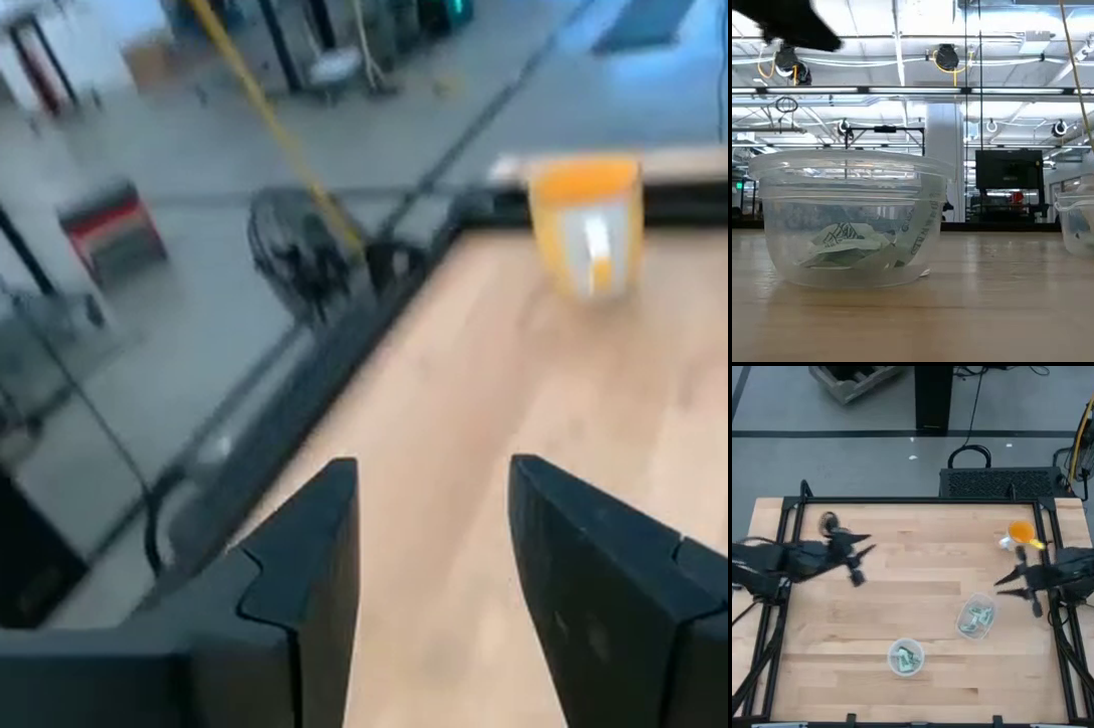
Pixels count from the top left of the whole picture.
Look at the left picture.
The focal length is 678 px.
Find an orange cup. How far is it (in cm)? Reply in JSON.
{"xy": [589, 225], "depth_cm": 50.8}
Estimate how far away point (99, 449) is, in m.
2.154
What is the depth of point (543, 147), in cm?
301.5
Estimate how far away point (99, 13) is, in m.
5.776
